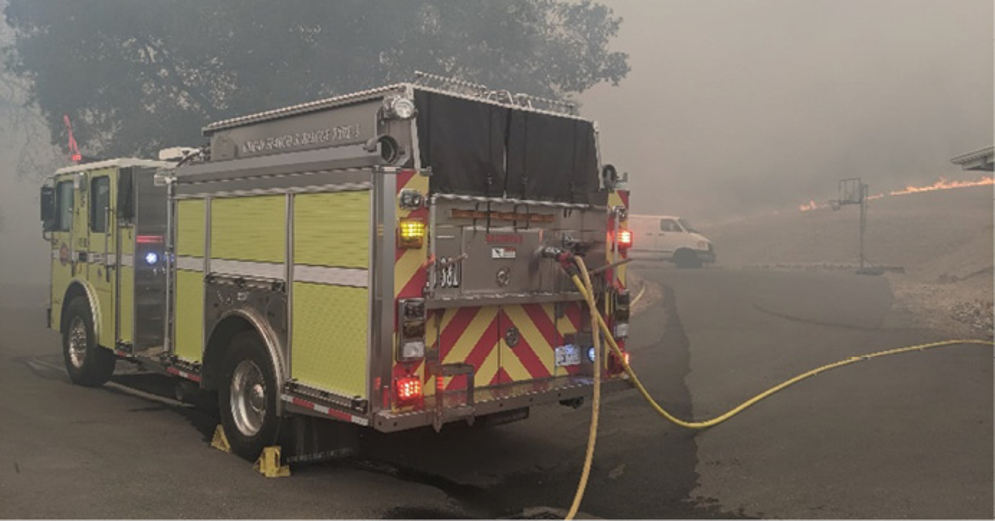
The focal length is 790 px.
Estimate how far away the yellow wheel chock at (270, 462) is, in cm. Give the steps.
Endpoints: (255, 466), (289, 466)
Physical size ≈ 27.0 cm
Apparent size = 289 - 255 = 34 px
Distance = focal length × physical size / apparent size = 790 × 27.0 / 34 = 627.4 cm
